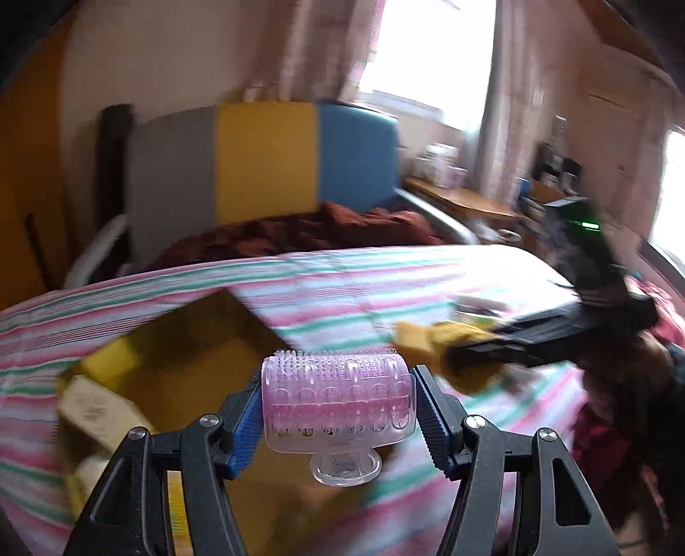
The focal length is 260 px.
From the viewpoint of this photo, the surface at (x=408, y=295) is 0.449 m away.
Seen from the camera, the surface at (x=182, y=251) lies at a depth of 0.610 m.
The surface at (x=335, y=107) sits 0.840 m from the camera.
